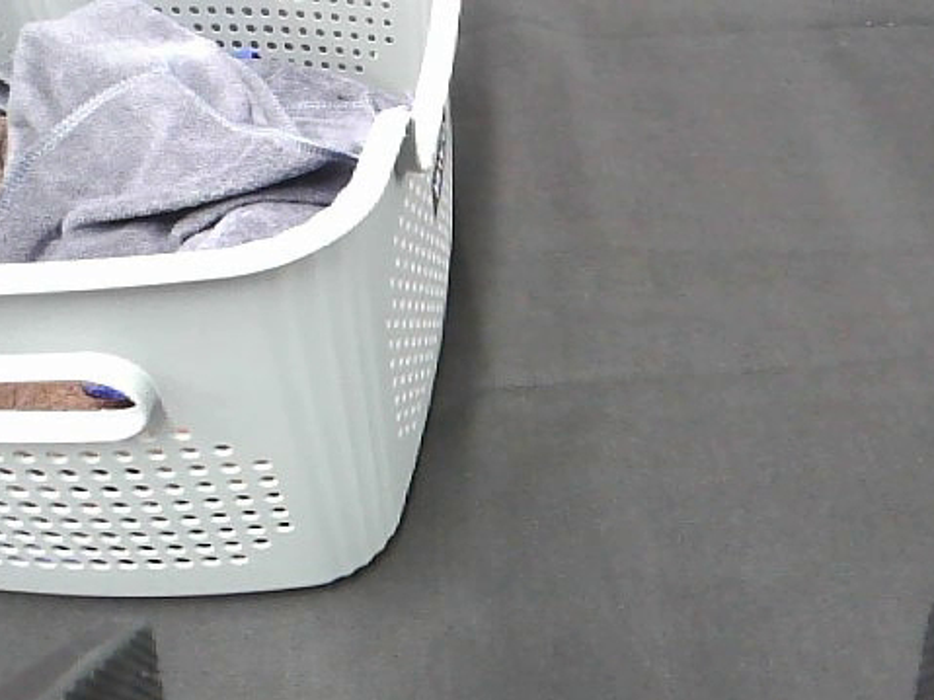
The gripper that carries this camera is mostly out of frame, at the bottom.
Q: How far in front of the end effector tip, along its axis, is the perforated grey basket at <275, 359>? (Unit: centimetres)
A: That'd be 16.9 cm.
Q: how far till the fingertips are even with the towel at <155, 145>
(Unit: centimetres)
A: 35.6 cm ahead.
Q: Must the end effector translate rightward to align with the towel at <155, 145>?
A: no
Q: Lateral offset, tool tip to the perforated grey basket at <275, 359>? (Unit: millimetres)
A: My estimate is 73 mm left.
